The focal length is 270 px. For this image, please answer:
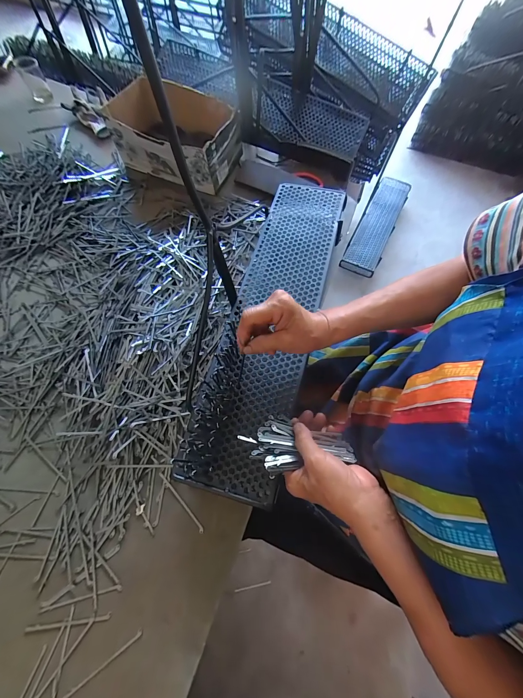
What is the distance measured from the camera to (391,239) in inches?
49.92

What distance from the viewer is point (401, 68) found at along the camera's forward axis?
0.70 meters

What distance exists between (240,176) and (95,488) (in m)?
0.73

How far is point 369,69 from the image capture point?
0.69 metres

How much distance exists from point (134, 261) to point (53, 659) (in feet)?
2.10

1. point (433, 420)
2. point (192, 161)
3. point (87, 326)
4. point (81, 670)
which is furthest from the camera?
point (192, 161)

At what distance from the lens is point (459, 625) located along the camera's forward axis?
190mm

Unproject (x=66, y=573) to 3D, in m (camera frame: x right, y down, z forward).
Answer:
(-0.277, 0.319, 0.390)

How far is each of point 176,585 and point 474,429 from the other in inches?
17.23

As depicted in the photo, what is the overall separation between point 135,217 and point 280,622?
3.917ft

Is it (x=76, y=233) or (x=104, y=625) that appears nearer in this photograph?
(x=104, y=625)

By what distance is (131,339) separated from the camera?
50.1cm

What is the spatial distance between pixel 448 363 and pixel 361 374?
244 mm

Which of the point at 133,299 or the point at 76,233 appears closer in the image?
the point at 133,299

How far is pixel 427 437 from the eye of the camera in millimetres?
226

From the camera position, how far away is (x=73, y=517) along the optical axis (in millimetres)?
418

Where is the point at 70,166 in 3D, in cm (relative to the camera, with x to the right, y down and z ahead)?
(-47.8, -45.8, 68.7)

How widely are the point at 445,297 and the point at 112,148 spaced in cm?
91.4

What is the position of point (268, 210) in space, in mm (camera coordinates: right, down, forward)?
(14, -282, 561)

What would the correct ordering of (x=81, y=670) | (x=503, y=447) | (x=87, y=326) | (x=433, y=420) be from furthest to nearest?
(x=87, y=326)
(x=81, y=670)
(x=433, y=420)
(x=503, y=447)

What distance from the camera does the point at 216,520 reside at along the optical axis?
0.42 m

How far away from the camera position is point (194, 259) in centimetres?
58.8

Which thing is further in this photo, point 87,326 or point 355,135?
point 355,135
